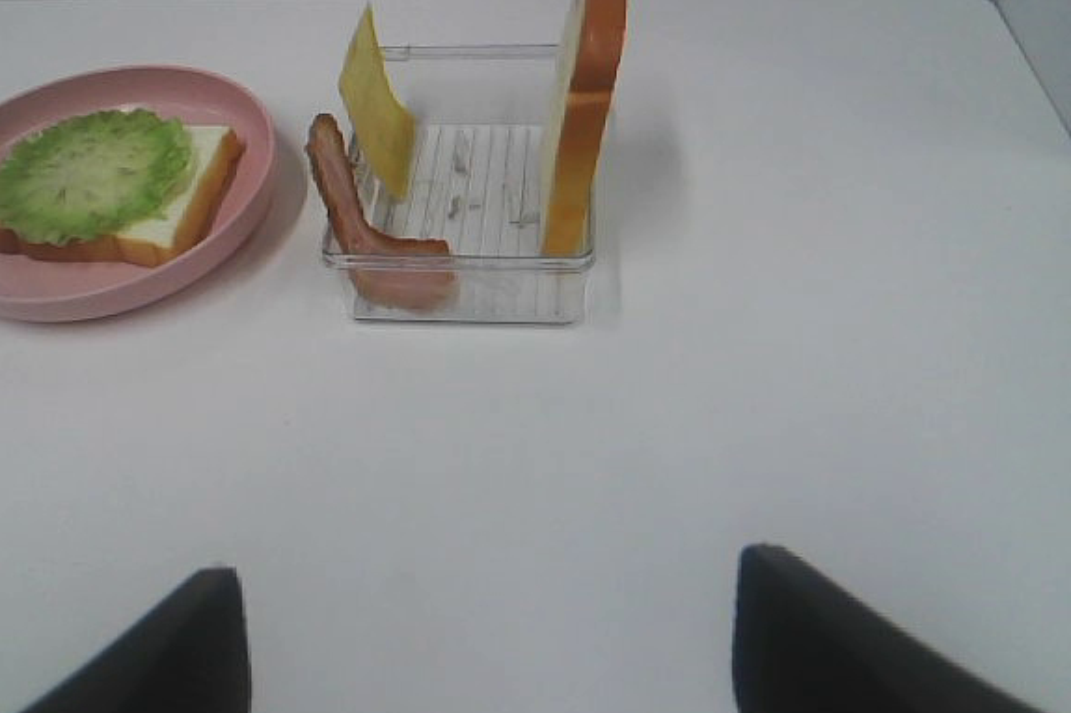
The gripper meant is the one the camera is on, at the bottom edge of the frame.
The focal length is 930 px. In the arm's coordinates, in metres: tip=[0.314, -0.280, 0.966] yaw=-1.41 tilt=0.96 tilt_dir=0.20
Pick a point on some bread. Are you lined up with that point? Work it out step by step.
Bread: pixel (149, 241)
Spot straight below the gripper: below the picture
Offset right in the picture ≈ -0.183 m
Offset up in the picture ≈ 0.305 m
Picture right, in the arm's axes = (cos(yaw), sin(yaw)) = (cos(-1.41), sin(-1.41)) = (0.160, -0.987)
Picture up, in the arm's axes = (-sin(yaw), cos(yaw)) = (0.987, 0.160)
Move = offset right × picture right + offset up × picture up = -0.183 × (0.160, -0.987) + 0.305 × (0.987, 0.160) = (0.272, 0.229) m
Target = tip + move = (0.314, -0.280) + (0.272, 0.229) = (0.586, -0.051) m
Distance to move = √(0.272² + 0.229²) = 0.356 m
Lined up (within 0.02 m)? 0.356 ≥ 0.02, so no
